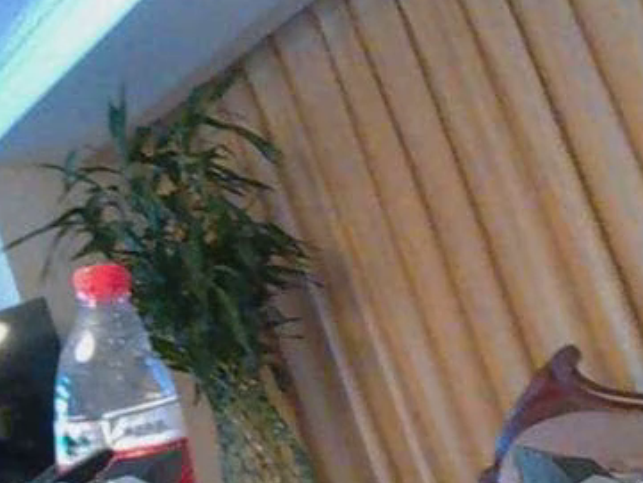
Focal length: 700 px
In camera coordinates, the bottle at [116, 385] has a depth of 0.40m.
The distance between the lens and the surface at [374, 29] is 2.56m.
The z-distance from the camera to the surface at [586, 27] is 2.14m.
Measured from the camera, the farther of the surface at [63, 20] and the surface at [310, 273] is the surface at [310, 273].
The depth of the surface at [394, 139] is 2.55m.
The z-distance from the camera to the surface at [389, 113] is 2.55m.
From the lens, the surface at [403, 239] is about 2.56m away.
